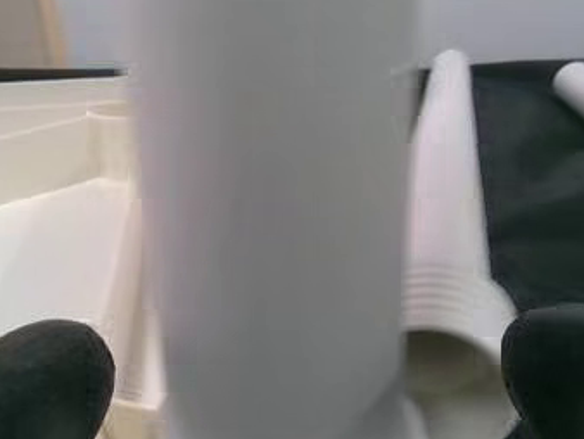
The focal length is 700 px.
The distance from the camera to the spot at (337, 412) is 10.1 cm.
The vector from the spot at (541, 391) to the spot at (337, 412) has a length of 2.8 cm.
Measured from the camera, the spot at (78, 401) is 8.6 cm away.
The camera is separated from the spot at (253, 196) by 8.3 cm.
Checking the spot at (541, 391) against the spot at (555, 68), the farther from the camera turns out to be the spot at (555, 68).
From the lens, the spot at (82, 422) is about 8.6 cm away.
